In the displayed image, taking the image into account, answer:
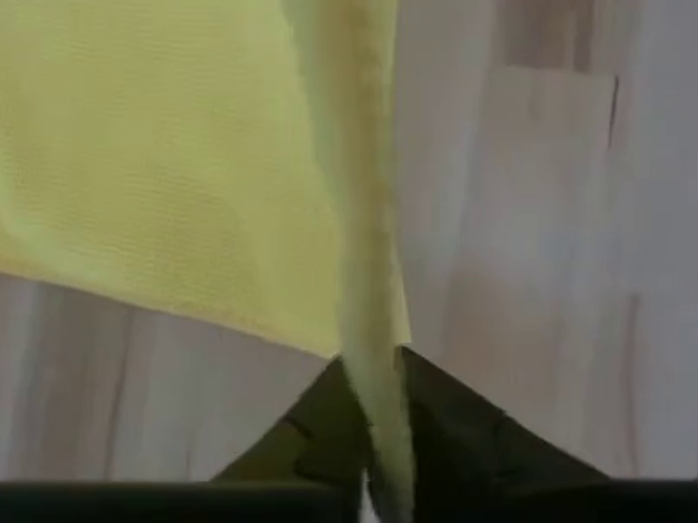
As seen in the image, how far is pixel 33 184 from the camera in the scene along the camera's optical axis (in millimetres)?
173

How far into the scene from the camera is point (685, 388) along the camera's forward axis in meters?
0.17

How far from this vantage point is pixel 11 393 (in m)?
0.18

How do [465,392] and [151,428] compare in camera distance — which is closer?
[465,392]

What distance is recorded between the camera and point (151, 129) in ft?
0.57

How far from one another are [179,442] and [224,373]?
0.03 m

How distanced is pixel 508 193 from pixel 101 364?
13.7 cm

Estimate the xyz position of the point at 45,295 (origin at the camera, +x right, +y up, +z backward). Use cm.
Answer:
(-9.8, -1.1, -17.7)

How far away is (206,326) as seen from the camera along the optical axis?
17.4 centimetres

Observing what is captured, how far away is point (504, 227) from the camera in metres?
0.17

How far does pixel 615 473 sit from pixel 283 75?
0.15m

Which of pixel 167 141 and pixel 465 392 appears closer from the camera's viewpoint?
pixel 465 392

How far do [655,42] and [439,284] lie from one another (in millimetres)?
96

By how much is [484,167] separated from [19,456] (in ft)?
0.57

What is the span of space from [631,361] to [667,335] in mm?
13

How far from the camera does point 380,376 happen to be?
0.09 m

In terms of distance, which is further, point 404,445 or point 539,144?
point 539,144

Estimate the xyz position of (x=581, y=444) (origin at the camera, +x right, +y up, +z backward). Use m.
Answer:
(0.068, -0.054, -0.168)

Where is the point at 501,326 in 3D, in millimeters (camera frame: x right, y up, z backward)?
(45, -19, -170)

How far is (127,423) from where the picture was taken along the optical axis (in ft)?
0.57

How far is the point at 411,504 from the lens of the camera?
0.08 m
